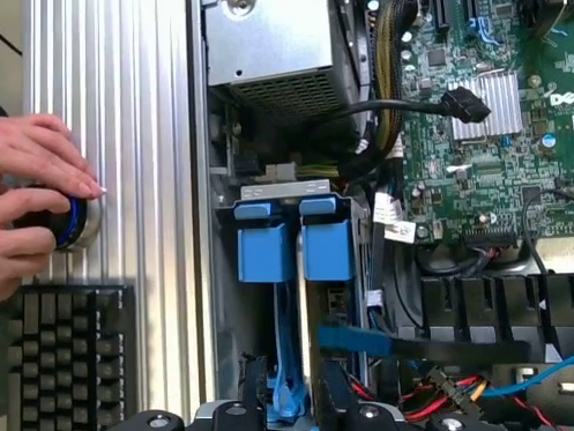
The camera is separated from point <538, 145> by 32 cm.
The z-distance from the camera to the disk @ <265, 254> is 22 cm.
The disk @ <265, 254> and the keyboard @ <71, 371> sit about 27 cm from each other.
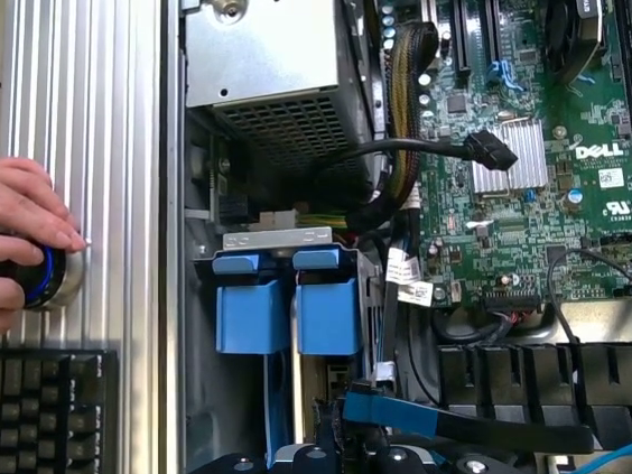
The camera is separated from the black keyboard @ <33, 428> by 32 cm.
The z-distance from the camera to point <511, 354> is 21 cm.
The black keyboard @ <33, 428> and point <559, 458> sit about 35 cm from each other.
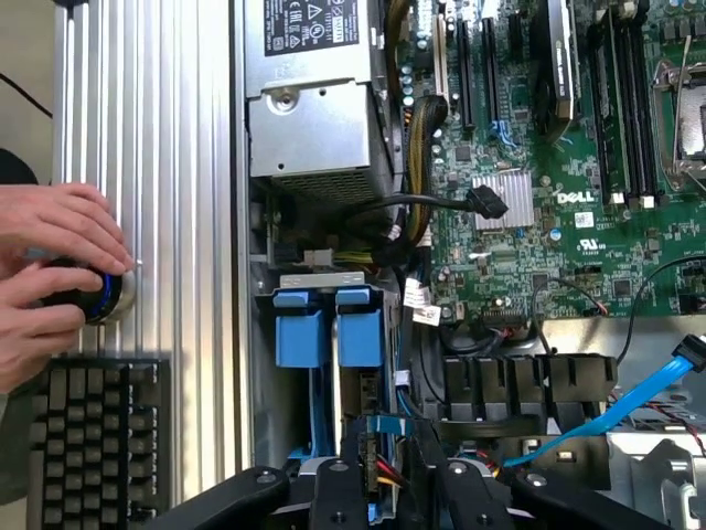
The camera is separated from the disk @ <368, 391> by 22 cm.
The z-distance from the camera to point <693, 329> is 32 cm.
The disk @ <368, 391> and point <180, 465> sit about 27 cm from each other.
